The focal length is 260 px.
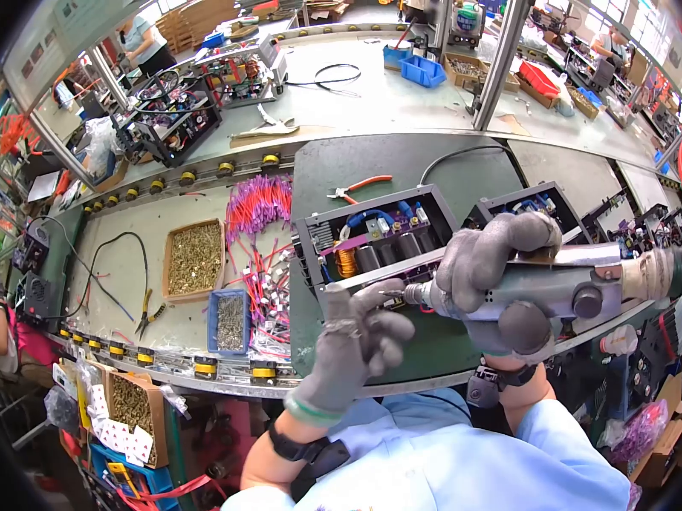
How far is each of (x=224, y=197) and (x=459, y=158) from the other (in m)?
0.72

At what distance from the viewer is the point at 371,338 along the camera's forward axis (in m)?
0.28

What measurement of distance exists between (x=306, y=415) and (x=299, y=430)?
34 millimetres

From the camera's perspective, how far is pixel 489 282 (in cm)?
13.0

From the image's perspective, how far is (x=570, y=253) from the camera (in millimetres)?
109

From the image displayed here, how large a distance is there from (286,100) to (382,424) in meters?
0.94

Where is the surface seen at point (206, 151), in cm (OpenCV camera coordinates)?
(-43.1, -32.7, 70.2)

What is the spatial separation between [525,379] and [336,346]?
0.21 meters

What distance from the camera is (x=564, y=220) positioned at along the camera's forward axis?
376mm

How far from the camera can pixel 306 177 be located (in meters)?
0.60

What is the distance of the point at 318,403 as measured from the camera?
0.779ft

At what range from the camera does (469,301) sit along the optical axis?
145 mm

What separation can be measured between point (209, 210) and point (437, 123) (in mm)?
735

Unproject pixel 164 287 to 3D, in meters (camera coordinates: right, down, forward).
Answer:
(-0.474, 0.088, 0.582)

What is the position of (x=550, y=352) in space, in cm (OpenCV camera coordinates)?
(13.0, 6.2, 11.6)

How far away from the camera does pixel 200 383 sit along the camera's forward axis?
44.4 centimetres

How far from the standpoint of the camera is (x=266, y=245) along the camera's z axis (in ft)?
2.11

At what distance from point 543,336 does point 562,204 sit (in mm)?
445
